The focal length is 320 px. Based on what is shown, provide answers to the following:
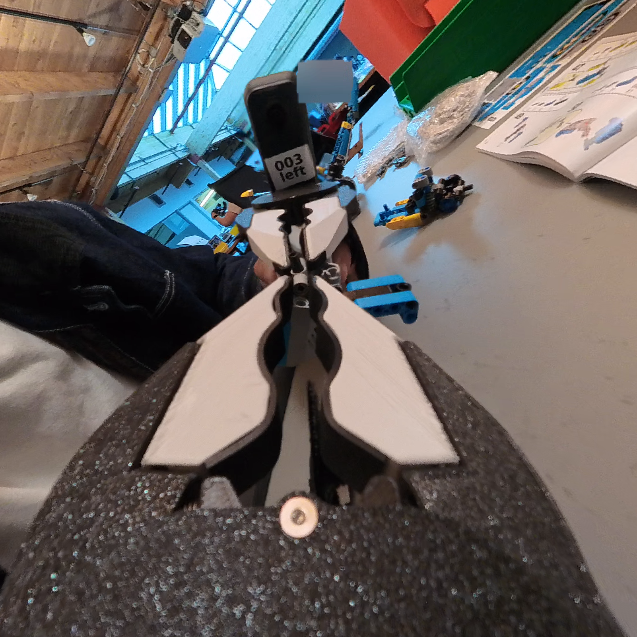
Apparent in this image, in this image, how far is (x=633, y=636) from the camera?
0.300 feet

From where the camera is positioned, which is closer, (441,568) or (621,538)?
(441,568)

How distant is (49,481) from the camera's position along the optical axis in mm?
256

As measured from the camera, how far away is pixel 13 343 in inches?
10.49

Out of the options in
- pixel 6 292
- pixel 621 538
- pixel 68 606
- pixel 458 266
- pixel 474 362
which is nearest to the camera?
pixel 68 606

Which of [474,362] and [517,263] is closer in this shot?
[474,362]

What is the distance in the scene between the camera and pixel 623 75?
0.220 meters

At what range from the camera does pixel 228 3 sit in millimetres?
4792

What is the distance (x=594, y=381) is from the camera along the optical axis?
0.449ft

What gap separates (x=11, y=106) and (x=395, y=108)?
15.049 feet

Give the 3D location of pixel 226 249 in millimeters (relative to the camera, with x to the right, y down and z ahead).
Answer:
(-1043, -776, 3497)

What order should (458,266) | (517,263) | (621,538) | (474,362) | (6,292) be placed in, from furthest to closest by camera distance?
(6,292), (458,266), (517,263), (474,362), (621,538)

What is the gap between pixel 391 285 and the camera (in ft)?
0.548

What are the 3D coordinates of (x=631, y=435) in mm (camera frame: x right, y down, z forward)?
(108, 40, 118)

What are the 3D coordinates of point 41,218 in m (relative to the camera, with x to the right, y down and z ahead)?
(-0.277, -0.100, 0.302)

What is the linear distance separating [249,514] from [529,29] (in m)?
0.658

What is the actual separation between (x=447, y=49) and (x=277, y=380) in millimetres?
520

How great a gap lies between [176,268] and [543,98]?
45.2 cm

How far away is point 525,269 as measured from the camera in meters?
0.202

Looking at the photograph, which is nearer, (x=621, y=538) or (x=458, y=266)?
(x=621, y=538)

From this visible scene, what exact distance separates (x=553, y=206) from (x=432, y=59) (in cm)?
39.2

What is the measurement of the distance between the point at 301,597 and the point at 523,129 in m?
0.395

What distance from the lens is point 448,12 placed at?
1.936 feet
